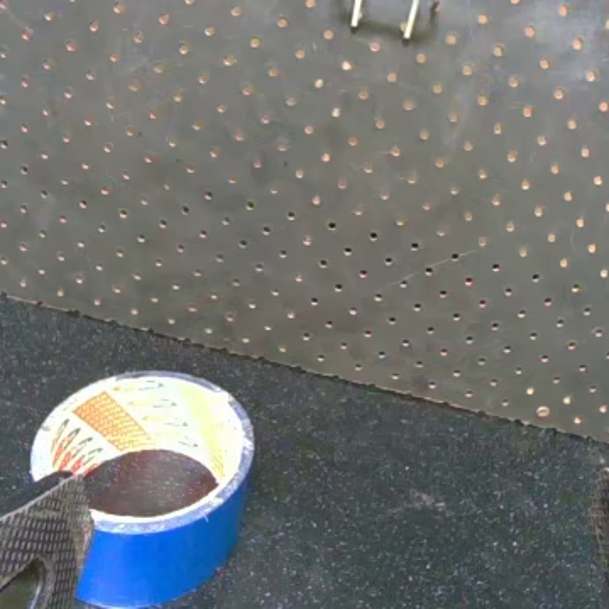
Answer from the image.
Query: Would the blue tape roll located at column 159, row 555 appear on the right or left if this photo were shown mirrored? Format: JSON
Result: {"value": "right"}
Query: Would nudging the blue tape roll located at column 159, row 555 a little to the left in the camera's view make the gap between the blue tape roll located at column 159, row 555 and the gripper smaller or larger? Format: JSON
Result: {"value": "larger"}
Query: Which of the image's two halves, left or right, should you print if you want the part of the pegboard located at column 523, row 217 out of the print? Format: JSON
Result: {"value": "left"}
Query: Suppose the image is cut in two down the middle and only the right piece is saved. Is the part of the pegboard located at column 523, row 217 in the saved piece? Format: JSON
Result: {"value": "yes"}
